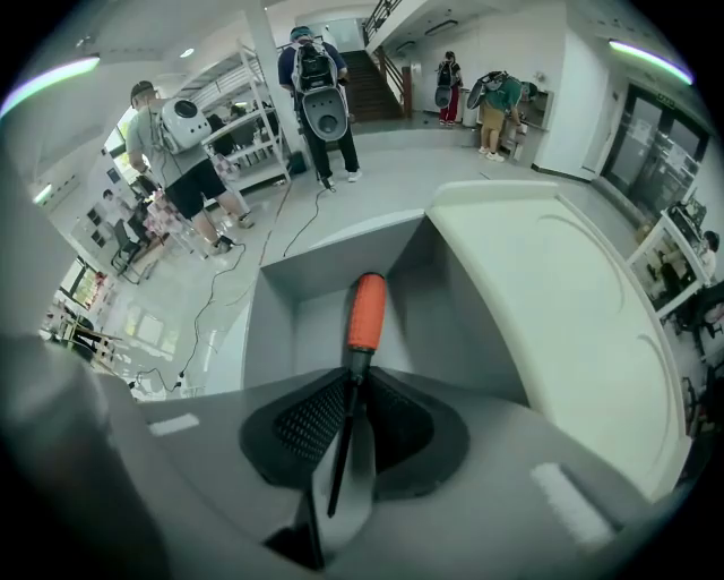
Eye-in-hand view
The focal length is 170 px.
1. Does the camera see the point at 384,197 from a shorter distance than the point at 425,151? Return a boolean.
true
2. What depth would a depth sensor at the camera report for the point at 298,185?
2.03 meters
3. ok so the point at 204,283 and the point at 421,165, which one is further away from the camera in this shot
the point at 421,165
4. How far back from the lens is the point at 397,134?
2.09 meters
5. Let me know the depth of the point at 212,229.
1.39 meters
